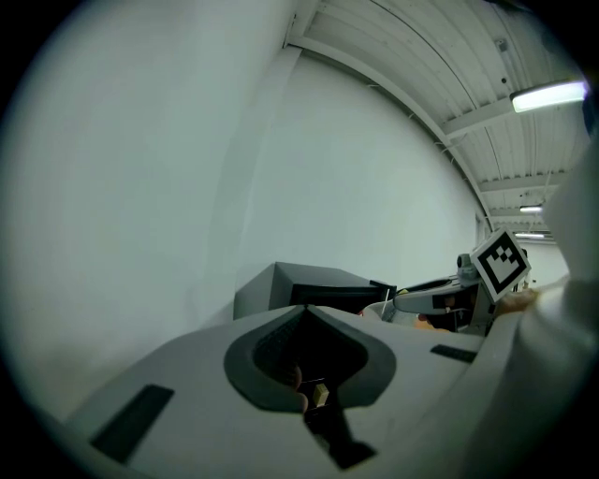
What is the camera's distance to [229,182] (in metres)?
0.567

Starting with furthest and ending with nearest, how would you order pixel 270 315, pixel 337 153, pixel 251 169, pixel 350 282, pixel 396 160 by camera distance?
1. pixel 396 160
2. pixel 337 153
3. pixel 251 169
4. pixel 350 282
5. pixel 270 315

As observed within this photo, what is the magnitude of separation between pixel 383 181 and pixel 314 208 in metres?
0.600

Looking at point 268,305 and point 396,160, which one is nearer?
point 268,305

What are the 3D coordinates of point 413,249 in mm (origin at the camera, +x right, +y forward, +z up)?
(944, 1017, -103)

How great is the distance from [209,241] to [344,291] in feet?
1.854

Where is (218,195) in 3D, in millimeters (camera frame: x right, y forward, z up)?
(-364, 553, 181)

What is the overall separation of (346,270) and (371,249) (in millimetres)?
228

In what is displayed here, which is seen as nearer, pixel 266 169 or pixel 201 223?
pixel 201 223

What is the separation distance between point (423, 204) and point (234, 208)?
1.531m

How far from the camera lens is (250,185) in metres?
0.597

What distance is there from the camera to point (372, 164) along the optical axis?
0.873 m

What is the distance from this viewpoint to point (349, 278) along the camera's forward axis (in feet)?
1.803

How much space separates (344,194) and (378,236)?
1.223 ft

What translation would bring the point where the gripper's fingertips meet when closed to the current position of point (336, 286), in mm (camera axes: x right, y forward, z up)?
(95, 293, -95)

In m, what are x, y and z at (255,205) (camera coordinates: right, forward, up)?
(-0.224, 0.649, 0.153)

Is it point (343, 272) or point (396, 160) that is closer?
point (343, 272)

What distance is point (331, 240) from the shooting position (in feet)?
2.557

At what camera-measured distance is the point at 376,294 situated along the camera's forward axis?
46.1 cm

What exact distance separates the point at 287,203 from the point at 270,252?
0.259m

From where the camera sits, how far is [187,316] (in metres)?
0.477

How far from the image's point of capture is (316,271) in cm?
59.5

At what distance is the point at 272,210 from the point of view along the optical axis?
678mm

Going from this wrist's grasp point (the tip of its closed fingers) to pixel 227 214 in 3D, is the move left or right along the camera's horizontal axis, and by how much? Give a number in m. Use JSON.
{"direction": "left", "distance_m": 0.329}

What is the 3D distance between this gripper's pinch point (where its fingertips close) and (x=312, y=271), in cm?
47.6

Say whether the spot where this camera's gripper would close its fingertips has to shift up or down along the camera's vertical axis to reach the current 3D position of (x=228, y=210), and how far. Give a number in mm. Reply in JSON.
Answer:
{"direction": "up", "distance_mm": 172}

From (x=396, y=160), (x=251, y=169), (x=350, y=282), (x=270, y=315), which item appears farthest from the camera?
(x=396, y=160)
